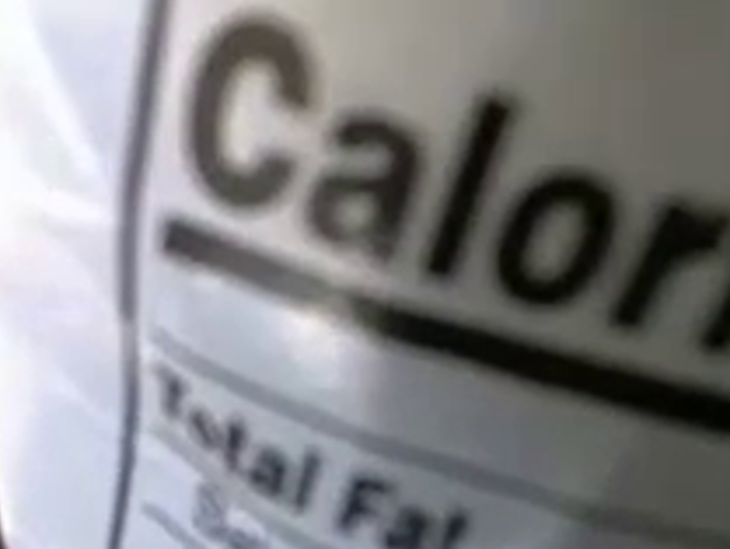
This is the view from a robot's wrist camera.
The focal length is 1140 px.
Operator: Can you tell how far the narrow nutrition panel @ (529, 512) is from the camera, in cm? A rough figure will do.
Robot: 5
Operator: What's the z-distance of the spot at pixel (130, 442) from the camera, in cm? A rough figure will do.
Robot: 5
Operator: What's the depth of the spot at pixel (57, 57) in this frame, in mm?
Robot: 47
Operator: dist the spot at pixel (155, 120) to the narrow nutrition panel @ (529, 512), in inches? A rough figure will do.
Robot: 1
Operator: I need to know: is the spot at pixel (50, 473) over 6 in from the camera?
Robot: No.
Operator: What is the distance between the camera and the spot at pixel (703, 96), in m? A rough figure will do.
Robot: 0.04
